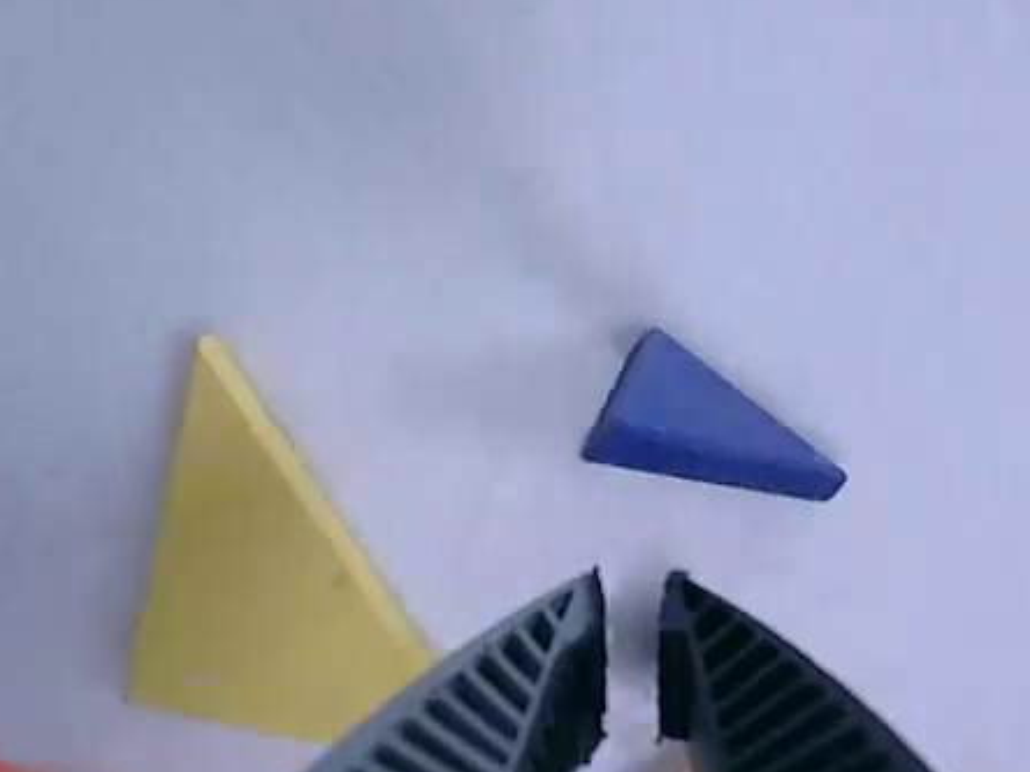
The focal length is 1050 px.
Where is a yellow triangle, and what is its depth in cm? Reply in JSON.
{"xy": [272, 629], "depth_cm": 19.3}
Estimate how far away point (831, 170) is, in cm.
19.7
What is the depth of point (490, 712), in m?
0.103
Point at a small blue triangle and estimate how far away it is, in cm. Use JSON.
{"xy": [673, 420], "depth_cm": 19.0}
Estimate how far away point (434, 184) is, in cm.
19.1
